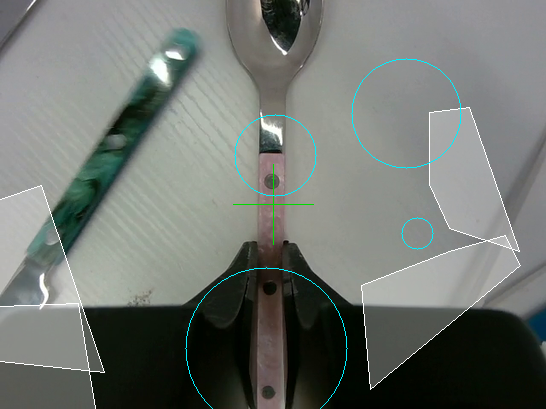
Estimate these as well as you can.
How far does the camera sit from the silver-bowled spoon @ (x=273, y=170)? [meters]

0.148

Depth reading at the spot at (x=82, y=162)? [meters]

0.141

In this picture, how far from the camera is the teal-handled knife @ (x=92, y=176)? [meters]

0.139

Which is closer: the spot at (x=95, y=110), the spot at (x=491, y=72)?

spot at (x=95, y=110)

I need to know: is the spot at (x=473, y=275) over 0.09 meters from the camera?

yes

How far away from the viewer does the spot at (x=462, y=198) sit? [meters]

0.162

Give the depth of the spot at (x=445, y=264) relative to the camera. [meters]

0.161

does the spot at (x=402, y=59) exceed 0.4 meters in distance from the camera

no

